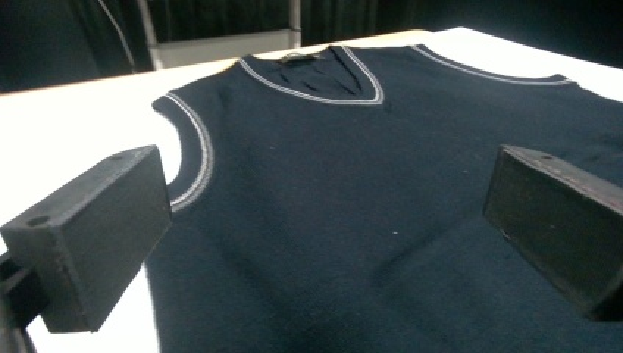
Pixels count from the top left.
Operator: How far is the vest @ (331, 191) from me, looking through this camera (cm)? No need to be exact. Number only.
Robot: 21
Operator: How far is point (184, 312) from where the picture was taken (cm)? No need to be exact. Number only.
Robot: 15
Operator: Can you tell how far point (210, 52) is from the camera (cm)? No need to be exact. Number only.
Robot: 162
Operator: I want to know how far point (391, 236) is from the vest @ (331, 191). In cm, please. No need to be exact. Number only.
Robot: 5
Operator: I'm trying to figure out how much farther back point (299, 106) is than point (391, 236). Any idea (cm)? No need to be exact. Number only.
Robot: 13
